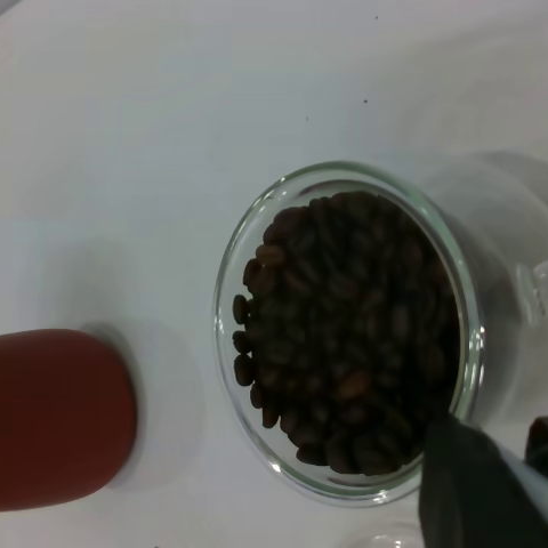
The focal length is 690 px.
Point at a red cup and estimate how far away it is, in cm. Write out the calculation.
Location: (30, 417)
Opposite edges: (12, 333), (41, 506)
Span in the image = √((41 - 12)² + (506 - 333)²) = 175 px
Actual span ≈ 8.8 cm
Distance from the camera = focal length · actual span / span in the image = 690 · 8.8 / 175 = 34.7 cm
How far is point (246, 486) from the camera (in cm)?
31.5
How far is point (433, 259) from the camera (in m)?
0.167
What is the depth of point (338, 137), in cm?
27.6
